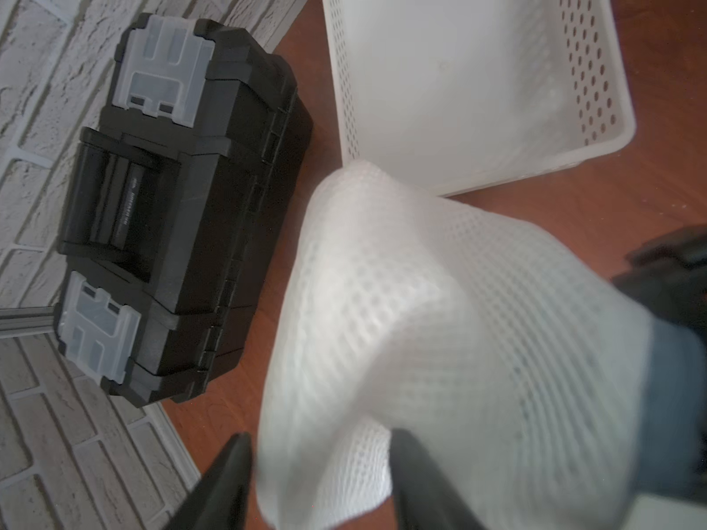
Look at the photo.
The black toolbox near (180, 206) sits 31.6 cm from the camera.
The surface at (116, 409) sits 49.8 cm from the camera.
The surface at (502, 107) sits 38.5 cm from the camera.
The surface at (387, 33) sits 42.6 cm from the camera.
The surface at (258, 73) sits 31.7 cm from the camera.
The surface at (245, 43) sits 30.4 cm from the camera.
